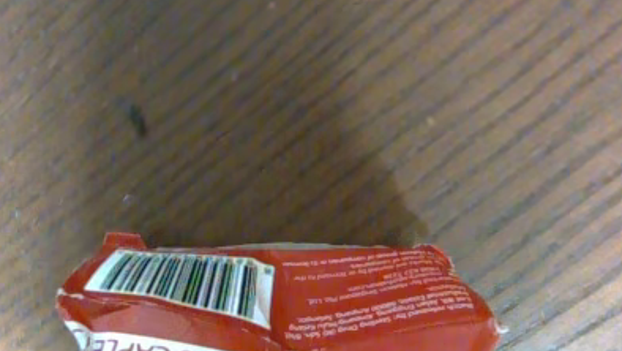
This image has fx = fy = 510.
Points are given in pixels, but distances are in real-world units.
<question>The point at (450, 206) to the point at (160, 174), how far?</question>
<answer>Roughly 6.0 centimeters.</answer>
<question>What's the depth of the point at (387, 179) in this frame?</question>
<answer>Roughly 10.5 centimeters from the viewpoint.</answer>
<question>The point at (466, 288) further away than the point at (160, 174)? Reply YES or NO.</question>
<answer>NO.</answer>
<question>I need the actual distance from the point at (466, 288) to the point at (411, 244), not the on-screen one.</question>
<answer>Roughly 2.3 centimeters.</answer>
<question>Is it more than 6 centimeters from the camera to the point at (450, 206)? Reply YES or NO.</question>
<answer>YES.</answer>
<question>Estimate, in the real 3D scene, the distance from the point at (387, 179) to the point at (393, 214).</question>
<answer>Roughly 0.7 centimeters.</answer>
